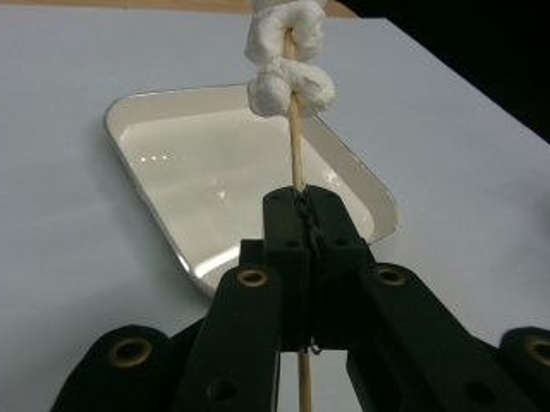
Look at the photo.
Find the distance between the white tray located at (157, 110) and the camera. I need it in inches. Roughly is fine. Use a full sentence. Answer: The range from the camera to the white tray located at (157, 110) is 9 in.
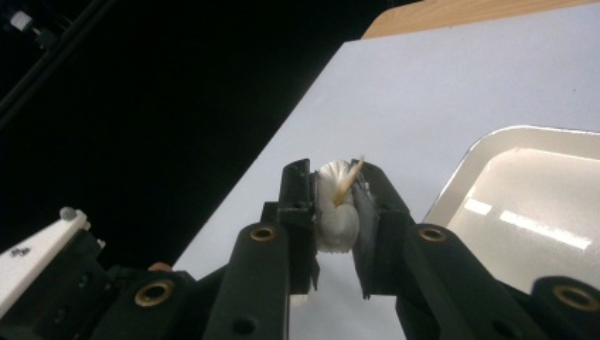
Find the distance between the soft marshmallow located at (334, 206) and the camera. I need it in inches. Roughly is fine. Use a full sentence. Answer: The range from the camera to the soft marshmallow located at (334, 206) is 4 in.
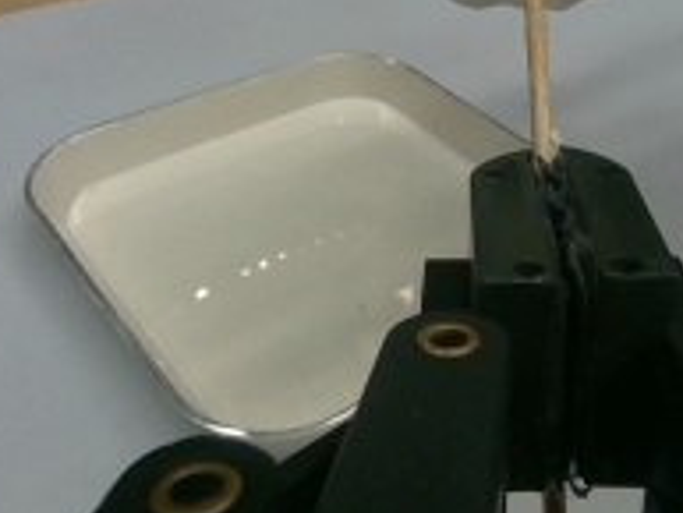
Find the distance between the tray located at (76, 168) and the camera. I need it in inches. Roughly is fine. Use a full sentence. Answer: The range from the camera to the tray located at (76, 168) is 11 in.
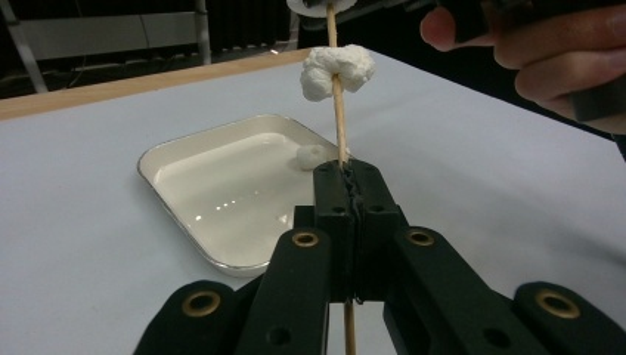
Find the distance between the white tray located at (222, 215) and the camera. I need it in inches. Roughly is fine. Use a full sentence. Answer: The range from the camera to the white tray located at (222, 215) is 9 in.
